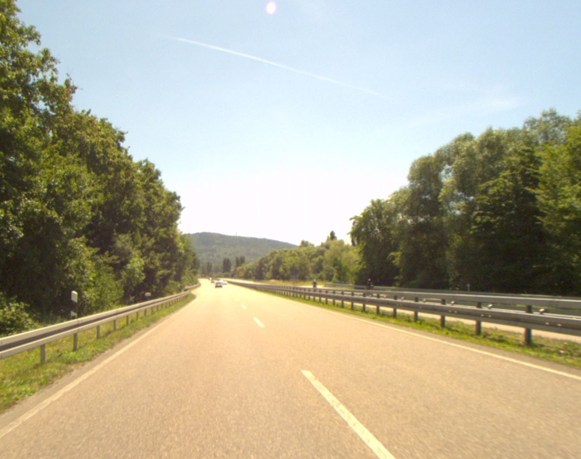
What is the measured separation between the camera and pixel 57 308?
17.2 m

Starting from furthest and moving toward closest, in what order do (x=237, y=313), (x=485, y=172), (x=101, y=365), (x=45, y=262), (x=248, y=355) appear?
(x=485, y=172) → (x=237, y=313) → (x=45, y=262) → (x=248, y=355) → (x=101, y=365)

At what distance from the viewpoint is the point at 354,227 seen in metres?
75.6

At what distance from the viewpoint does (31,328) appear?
12.1m

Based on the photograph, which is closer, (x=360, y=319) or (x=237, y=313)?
(x=360, y=319)

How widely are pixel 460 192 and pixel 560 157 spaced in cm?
900

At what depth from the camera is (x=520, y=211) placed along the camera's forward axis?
134 ft

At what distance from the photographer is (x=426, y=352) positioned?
35.4 ft

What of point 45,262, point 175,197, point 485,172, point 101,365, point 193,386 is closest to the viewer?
point 193,386

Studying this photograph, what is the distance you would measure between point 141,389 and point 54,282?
33.7ft

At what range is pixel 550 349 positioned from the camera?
10998 millimetres

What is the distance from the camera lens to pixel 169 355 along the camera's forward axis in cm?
1023

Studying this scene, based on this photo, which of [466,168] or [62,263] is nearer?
[62,263]

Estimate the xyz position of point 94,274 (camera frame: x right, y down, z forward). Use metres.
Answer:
(-9.31, 2.06, 20.69)

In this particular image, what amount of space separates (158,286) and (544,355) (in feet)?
83.5

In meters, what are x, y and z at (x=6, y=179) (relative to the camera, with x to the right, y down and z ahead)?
(-8.81, -1.57, 13.52)

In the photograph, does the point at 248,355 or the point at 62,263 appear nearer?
the point at 248,355

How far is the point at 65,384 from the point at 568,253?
34.5m

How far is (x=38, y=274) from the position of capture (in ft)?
44.9

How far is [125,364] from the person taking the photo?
8.94 meters

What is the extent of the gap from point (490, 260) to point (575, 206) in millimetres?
11829

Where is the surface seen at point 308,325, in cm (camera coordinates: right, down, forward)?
(54, 352, 1687)

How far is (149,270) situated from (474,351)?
23.6 meters
